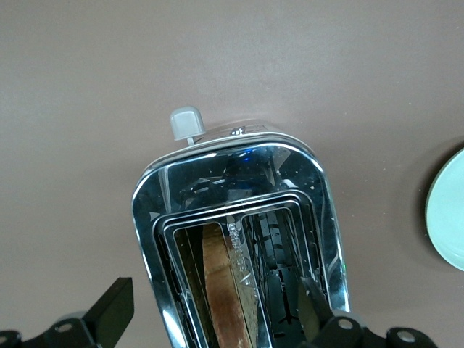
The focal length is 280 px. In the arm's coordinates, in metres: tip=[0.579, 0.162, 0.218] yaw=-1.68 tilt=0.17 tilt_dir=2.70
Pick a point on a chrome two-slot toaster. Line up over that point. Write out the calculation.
Chrome two-slot toaster: at (235, 219)
Spot straight below the gripper: (223, 250)
Error right in the image ≈ 0.010 m
Error up in the image ≈ 0.020 m
Image right, in the arm's axes = (cos(yaw), sin(yaw)) = (cos(-1.68), sin(-1.68)) = (-0.109, -0.994)
Image up, in the arm's axes = (-sin(yaw), cos(yaw)) = (0.994, -0.109)
Move = error right × image right + error up × image up = 0.010 × (-0.109, -0.994) + 0.020 × (0.994, -0.109) = (0.019, -0.012) m
Goal = tip + move = (0.579, 0.162) + (0.019, -0.012) = (0.598, 0.150) m
Length of the move = √(0.019² + (-0.012)²) = 0.022 m
Lined up before the move (within 0.02 m)? 0.022 ≥ 0.02, so no
